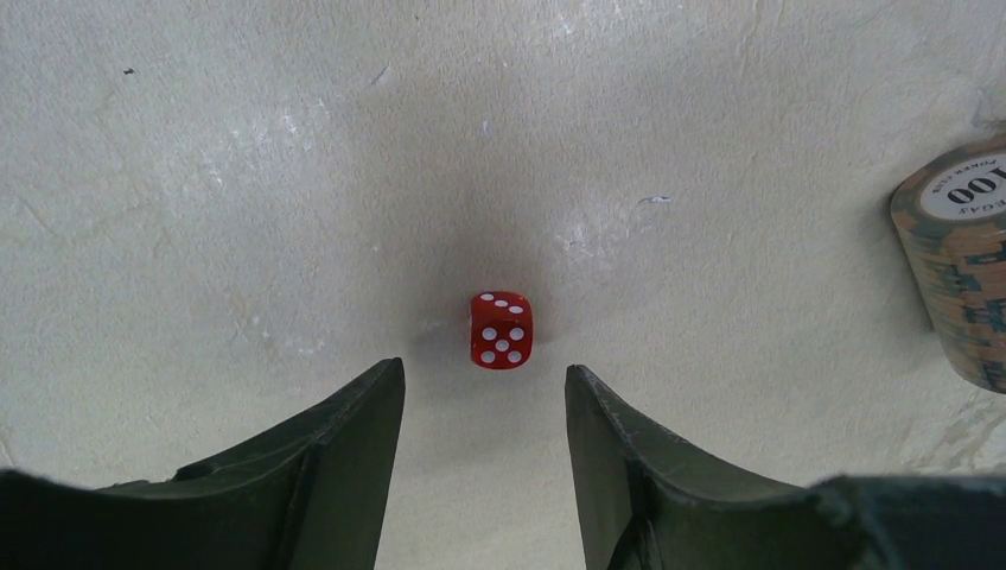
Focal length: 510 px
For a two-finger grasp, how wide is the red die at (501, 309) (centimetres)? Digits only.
1.7

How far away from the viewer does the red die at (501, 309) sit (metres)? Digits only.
0.146

